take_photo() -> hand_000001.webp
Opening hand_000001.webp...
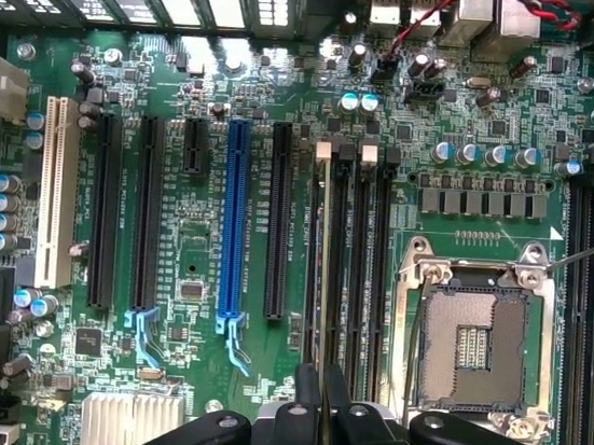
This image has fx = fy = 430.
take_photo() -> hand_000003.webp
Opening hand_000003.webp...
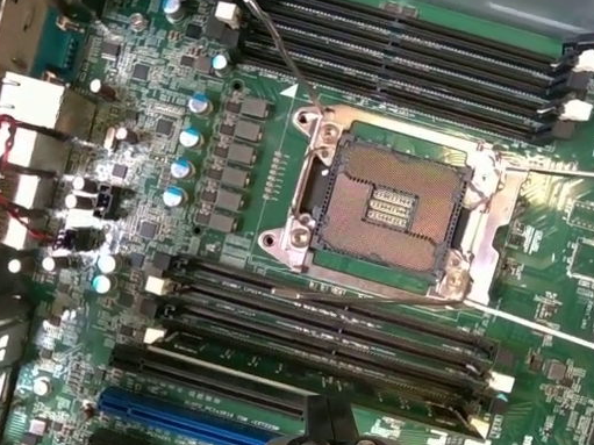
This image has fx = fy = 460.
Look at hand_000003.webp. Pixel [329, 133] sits 19.8cm from the camera.
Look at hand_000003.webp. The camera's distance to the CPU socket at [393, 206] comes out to 20.2cm.
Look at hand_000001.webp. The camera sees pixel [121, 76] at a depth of 20.1cm.
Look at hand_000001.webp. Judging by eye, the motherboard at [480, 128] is 20.6cm from the camera.
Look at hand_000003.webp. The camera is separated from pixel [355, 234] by 20.1cm.
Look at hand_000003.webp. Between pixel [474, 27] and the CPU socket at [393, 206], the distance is 8.5cm.
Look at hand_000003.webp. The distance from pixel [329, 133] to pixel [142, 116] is 8.4cm.
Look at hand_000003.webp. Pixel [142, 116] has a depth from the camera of 20.5cm.
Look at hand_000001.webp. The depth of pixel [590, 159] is 20.2cm.
